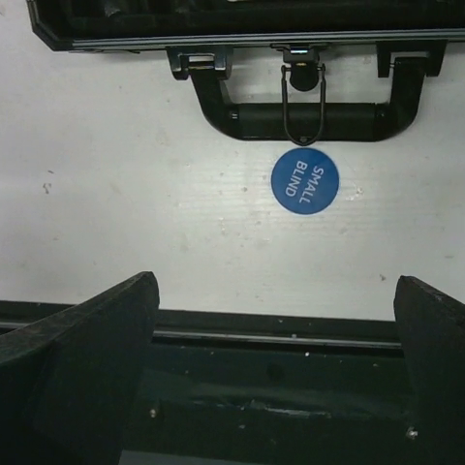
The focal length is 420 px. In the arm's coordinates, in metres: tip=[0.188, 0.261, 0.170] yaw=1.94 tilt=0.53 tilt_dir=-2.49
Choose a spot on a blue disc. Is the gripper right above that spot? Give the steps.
Blue disc: pixel (305, 171)
Where the gripper would land: (315, 176)
Offset right in the picture ≈ -0.007 m
Offset up in the picture ≈ 0.004 m
Picture right, in the arm's axes = (cos(yaw), sin(yaw)) = (cos(1.94), sin(1.94)) = (-0.361, 0.933)
Picture up, in the arm's axes = (-sin(yaw), cos(yaw)) = (-0.933, -0.361)
Move = offset right × picture right + offset up × picture up = -0.007 × (-0.361, 0.933) + 0.004 × (-0.933, -0.361) = (-0.001, -0.008) m
New position = tip + move = (0.188, 0.261) + (-0.001, -0.008) = (0.187, 0.253) m
Length of the move = √((-0.001)² + (-0.008)²) = 0.008 m
Lined up (within 0.02 m)? 0.008 < 0.02, so yes
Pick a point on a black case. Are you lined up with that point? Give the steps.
Black case: pixel (194, 28)
Where the gripper would land: (315, 176)
Offset right in the picture ≈ -0.069 m
Offset up in the picture ≈ 0.093 m
Picture right, in the arm's axes = (cos(yaw), sin(yaw)) = (cos(1.94), sin(1.94)) = (-0.361, 0.933)
Picture up, in the arm's axes = (-sin(yaw), cos(yaw)) = (-0.933, -0.361)
Move = offset right × picture right + offset up × picture up = -0.069 × (-0.361, 0.933) + 0.093 × (-0.933, -0.361) = (-0.062, -0.098) m
New position = tip + move = (0.188, 0.261) + (-0.062, -0.098) = (0.126, 0.163) m
Length of the move = √((-0.062)² + (-0.098)²) = 0.116 m
Lined up (within 0.02 m)? 0.116 ≥ 0.02, so no
